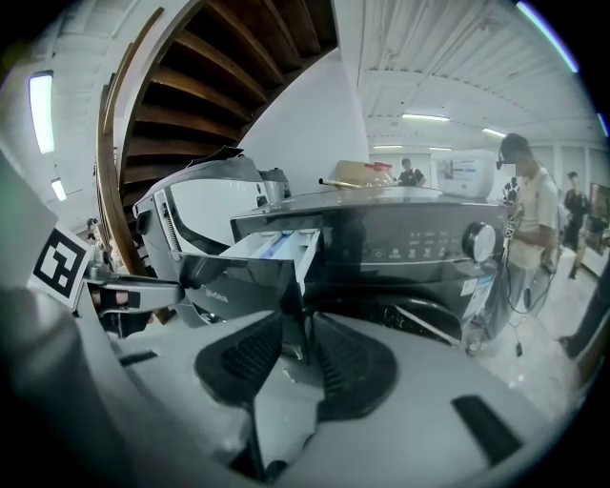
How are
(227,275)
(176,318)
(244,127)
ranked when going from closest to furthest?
(227,275) → (176,318) → (244,127)

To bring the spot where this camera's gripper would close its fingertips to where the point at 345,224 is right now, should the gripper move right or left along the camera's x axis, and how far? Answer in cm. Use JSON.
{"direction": "right", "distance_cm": 7.8}

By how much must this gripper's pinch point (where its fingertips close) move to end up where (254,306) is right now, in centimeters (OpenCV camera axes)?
(-3.1, 0.1, 1.0)

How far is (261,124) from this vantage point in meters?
1.311

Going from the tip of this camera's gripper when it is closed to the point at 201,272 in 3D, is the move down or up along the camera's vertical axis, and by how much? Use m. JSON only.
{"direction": "up", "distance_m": 0.024}

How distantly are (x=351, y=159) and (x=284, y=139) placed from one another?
770 millimetres

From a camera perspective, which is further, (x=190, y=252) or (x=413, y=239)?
(x=190, y=252)

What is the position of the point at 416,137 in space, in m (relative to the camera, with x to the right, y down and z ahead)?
(3.538, -3.179, 2.976)

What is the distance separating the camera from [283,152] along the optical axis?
1.435 metres

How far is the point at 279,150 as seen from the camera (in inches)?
56.07

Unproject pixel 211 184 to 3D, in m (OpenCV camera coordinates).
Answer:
(-0.309, -0.211, 0.442)

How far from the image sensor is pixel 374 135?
3.419 meters

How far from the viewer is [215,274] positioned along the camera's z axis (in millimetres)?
122

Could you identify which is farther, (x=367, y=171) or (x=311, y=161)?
(x=311, y=161)

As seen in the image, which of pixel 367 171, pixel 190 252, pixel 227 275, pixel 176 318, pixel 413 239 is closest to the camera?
pixel 227 275

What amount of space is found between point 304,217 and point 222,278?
159mm

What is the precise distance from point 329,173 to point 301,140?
47.8cm

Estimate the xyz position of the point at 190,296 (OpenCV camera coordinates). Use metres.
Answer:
(-0.140, 0.069, 0.154)

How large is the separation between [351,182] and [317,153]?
519 mm

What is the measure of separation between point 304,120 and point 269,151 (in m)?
0.514

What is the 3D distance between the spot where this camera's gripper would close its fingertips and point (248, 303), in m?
0.039

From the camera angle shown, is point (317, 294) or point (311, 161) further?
point (311, 161)

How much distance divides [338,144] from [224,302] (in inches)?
69.18

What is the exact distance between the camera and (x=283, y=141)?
1383 millimetres

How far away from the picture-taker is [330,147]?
4.513 ft

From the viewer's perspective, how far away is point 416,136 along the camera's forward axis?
2.937 metres

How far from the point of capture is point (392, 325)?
19.5cm
